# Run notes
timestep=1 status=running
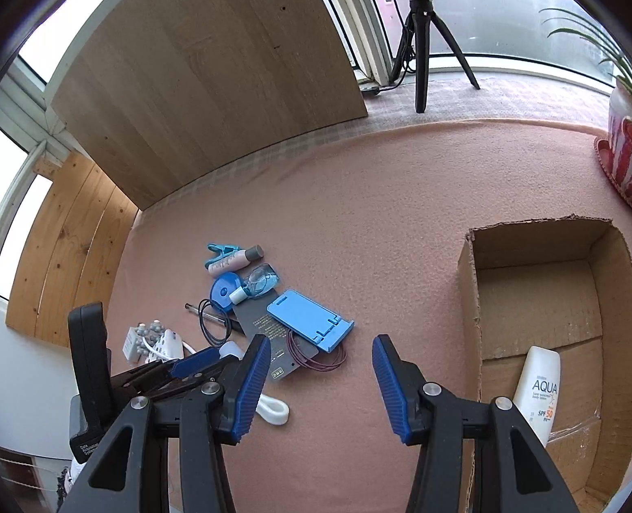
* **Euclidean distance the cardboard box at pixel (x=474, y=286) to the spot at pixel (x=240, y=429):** 6 inches
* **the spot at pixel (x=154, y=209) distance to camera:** 19 inches
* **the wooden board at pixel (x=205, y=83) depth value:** 11 inches
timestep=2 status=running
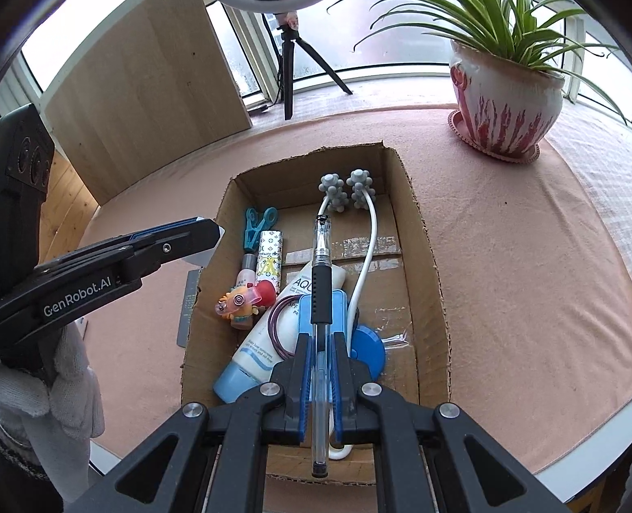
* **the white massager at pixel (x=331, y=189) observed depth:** 9 inches
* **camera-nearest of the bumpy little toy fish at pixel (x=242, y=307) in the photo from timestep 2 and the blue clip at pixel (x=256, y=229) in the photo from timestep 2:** The bumpy little toy fish
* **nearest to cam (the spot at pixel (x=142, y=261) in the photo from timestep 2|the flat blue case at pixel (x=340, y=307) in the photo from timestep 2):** The spot at pixel (x=142, y=261) in the photo from timestep 2
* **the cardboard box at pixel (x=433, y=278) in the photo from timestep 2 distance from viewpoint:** 6 inches
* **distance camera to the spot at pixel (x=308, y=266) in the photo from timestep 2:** 9 inches
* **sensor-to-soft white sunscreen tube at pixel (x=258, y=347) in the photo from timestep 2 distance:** 7 inches
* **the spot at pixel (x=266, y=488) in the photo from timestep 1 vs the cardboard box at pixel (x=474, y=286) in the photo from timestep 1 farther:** The spot at pixel (x=266, y=488) in the photo from timestep 1
